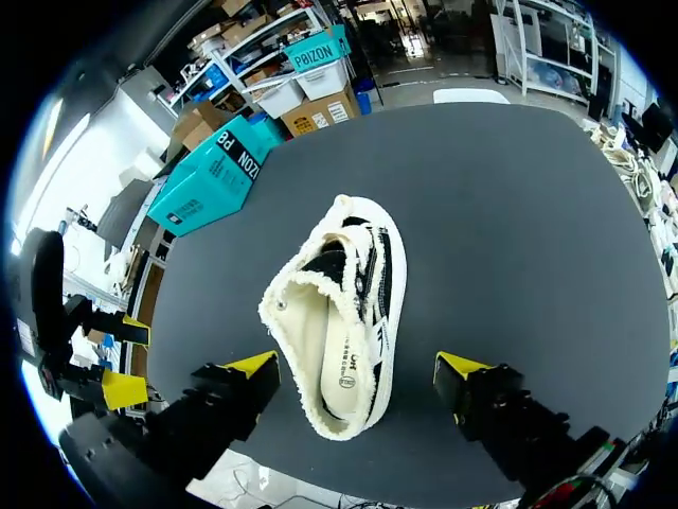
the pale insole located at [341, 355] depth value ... 0.213 metres
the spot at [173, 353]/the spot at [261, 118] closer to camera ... the spot at [173, 353]
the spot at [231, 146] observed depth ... 0.393 metres
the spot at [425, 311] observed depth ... 0.225 metres
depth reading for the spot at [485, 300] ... 0.205 metres
